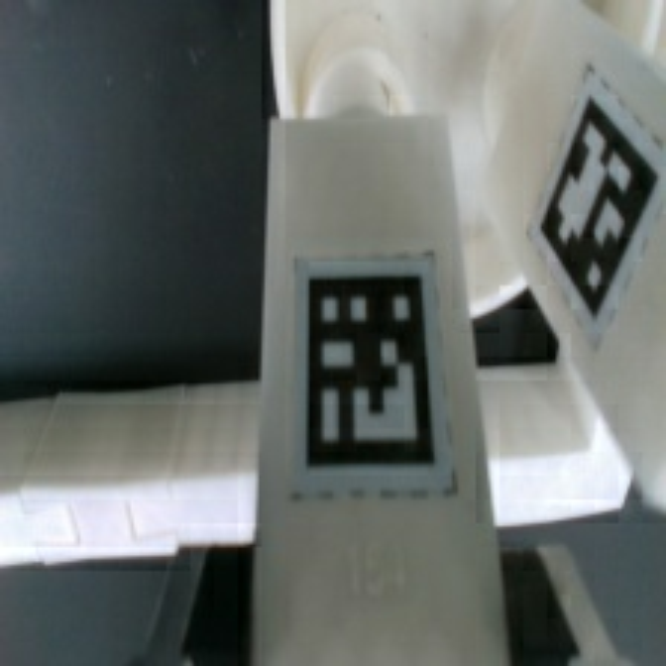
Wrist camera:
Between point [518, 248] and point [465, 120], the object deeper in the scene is point [465, 120].
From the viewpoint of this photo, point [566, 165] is 11.6 centimeters away.
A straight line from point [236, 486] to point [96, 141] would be 8.0 centimeters long.
